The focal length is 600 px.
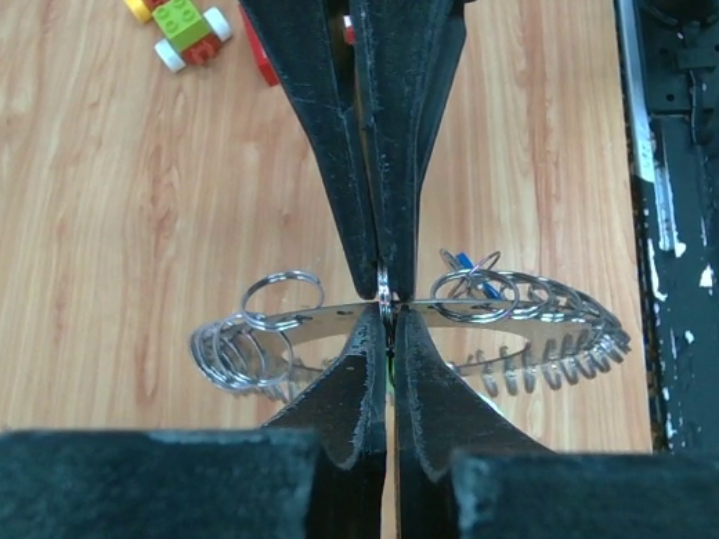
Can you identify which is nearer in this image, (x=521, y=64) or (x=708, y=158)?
(x=708, y=158)

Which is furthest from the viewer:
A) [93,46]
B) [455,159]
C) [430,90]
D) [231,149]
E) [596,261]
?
[93,46]

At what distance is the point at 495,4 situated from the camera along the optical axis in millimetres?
485

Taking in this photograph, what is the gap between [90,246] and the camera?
19.65 inches

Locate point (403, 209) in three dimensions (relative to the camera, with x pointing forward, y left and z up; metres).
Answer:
(0.125, -0.009, 0.013)

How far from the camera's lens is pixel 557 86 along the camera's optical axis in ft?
1.50

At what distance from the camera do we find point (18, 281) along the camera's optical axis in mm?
504

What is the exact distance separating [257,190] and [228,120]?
0.228 ft

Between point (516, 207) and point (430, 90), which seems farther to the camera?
point (516, 207)

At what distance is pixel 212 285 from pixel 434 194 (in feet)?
0.61

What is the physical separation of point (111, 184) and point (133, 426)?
0.652 feet

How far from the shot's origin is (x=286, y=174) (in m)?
0.48

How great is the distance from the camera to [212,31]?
1.633 feet

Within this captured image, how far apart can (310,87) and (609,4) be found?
451 mm

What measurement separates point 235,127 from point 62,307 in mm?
199

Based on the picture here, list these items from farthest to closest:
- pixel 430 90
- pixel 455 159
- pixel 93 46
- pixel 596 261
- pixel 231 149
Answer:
1. pixel 93 46
2. pixel 231 149
3. pixel 455 159
4. pixel 596 261
5. pixel 430 90

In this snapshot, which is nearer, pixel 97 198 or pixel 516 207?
pixel 516 207

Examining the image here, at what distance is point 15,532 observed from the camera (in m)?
0.03

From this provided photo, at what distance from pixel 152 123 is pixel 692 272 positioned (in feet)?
1.46

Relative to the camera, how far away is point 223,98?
51.0 cm

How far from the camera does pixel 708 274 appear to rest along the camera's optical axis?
1.326ft

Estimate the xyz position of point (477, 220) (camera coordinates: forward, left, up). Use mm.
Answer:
(445, -89, 37)

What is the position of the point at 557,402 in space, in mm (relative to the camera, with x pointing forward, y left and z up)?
(404, -136, -91)
